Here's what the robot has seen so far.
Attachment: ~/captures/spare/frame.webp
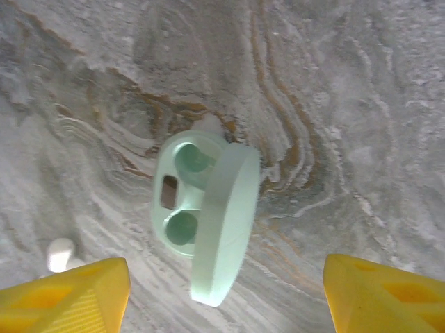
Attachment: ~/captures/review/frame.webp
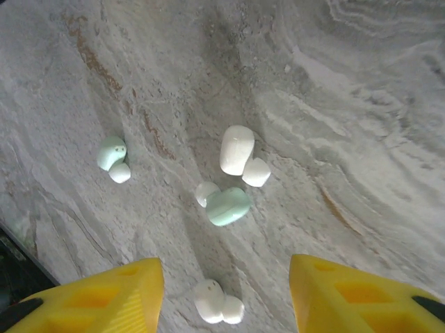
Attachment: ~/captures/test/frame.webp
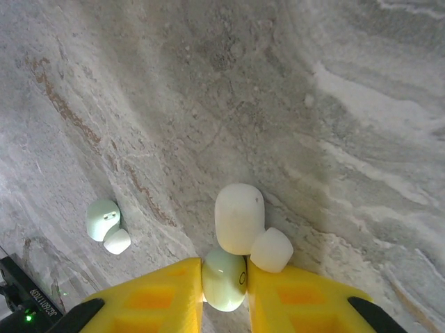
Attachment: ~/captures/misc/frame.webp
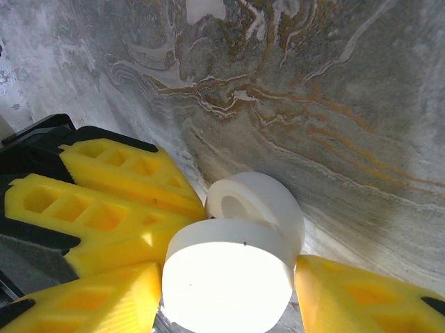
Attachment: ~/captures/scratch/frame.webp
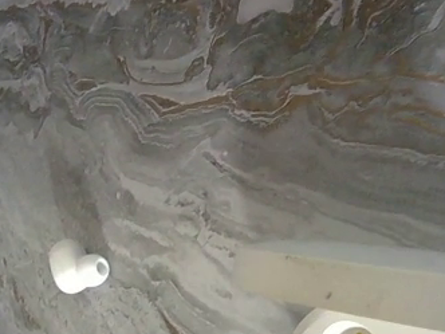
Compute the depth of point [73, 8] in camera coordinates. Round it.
0.24 meters
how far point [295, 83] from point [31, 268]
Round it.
0.15 meters
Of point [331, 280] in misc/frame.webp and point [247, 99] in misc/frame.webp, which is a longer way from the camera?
point [247, 99] in misc/frame.webp
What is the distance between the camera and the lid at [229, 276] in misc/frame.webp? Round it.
0.08 meters
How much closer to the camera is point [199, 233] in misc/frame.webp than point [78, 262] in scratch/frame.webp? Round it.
0.12 meters
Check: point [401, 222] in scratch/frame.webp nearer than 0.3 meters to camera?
yes
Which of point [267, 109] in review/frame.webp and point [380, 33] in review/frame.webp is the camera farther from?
point [267, 109] in review/frame.webp
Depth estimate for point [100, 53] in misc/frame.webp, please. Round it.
0.17 meters
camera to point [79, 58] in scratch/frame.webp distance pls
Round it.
0.23 meters
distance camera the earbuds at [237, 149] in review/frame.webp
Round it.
0.11 meters
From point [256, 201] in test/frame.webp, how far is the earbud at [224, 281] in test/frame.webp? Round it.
0.03 meters
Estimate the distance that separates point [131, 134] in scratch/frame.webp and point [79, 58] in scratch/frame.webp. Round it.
0.06 meters
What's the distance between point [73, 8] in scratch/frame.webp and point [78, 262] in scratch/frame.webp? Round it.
0.12 meters
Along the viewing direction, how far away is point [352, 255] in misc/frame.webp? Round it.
0.09 meters
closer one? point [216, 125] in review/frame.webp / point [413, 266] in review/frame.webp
point [413, 266] in review/frame.webp
